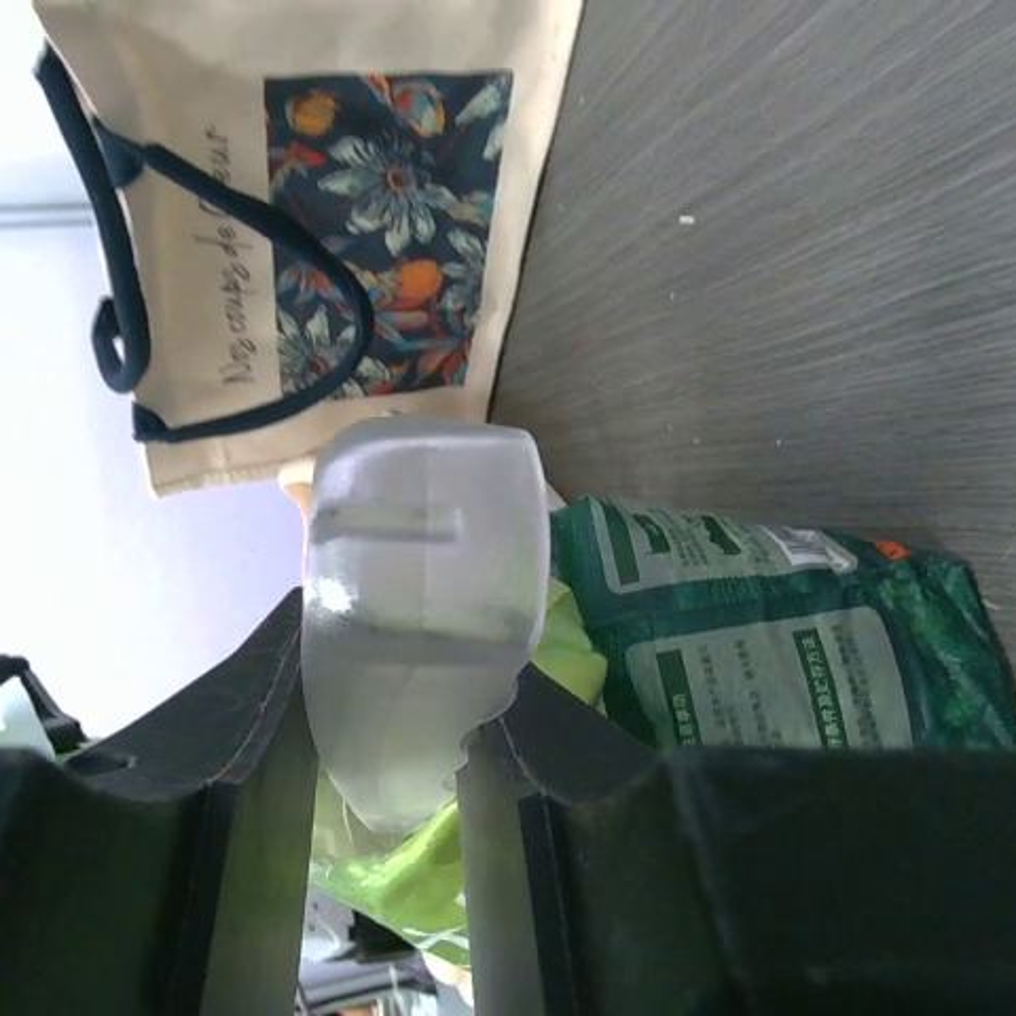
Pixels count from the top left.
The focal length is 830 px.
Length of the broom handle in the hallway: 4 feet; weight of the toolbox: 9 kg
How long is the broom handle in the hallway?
The broom handle in the hallway is 4 feet long.
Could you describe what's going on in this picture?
A dark gripper is holding a translucent, whitish plastic object in front of the camera. Behind it are a cream tote bag with a floral panel, a dark green package with printed labels and something shiny and lime green. The view looks turned on its side, with a grey streaky surface on the right and a pale background on the left.
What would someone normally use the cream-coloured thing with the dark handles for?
Carrying shopping or belongings
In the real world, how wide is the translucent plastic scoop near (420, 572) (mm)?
approximately 27 mm
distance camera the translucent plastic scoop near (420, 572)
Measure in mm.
approximately 88 mm
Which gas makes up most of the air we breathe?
Nitrogen
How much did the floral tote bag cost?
Can't tell from the photo
